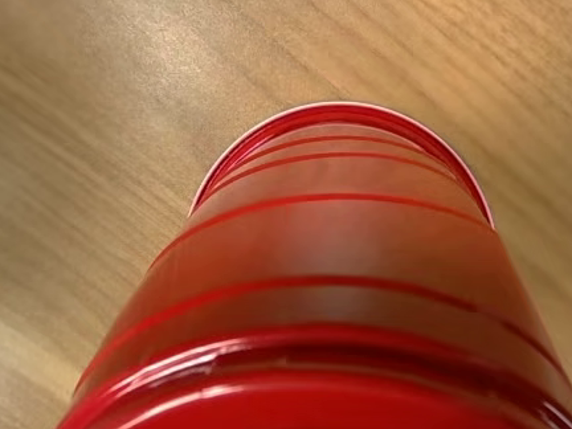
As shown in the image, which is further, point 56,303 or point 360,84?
point 56,303

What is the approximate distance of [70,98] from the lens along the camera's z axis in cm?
15.5

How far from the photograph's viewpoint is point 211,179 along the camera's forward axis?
0.508 feet

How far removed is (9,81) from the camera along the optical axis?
0.16 meters

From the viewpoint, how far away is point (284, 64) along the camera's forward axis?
146 mm

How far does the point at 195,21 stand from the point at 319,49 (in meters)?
0.04

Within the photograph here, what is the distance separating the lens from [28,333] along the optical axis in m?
0.17

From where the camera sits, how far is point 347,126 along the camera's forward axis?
0.475 feet

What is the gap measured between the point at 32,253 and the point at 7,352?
3.7 centimetres

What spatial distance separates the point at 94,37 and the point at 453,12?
0.334 feet

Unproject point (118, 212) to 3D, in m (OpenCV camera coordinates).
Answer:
(-0.051, -0.001, 0.161)

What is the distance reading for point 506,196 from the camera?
0.15 m

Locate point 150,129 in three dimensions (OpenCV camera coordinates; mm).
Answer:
(-40, -25, 154)

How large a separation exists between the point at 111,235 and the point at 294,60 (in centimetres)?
7.8

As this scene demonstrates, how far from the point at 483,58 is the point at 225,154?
0.257ft

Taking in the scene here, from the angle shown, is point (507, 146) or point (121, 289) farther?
point (121, 289)

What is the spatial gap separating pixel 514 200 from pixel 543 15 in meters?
0.05

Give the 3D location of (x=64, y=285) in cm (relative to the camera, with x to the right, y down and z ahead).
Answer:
(-7.1, 2.3, 16.9)

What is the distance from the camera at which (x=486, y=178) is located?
0.15 m

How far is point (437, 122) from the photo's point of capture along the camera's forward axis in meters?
0.14
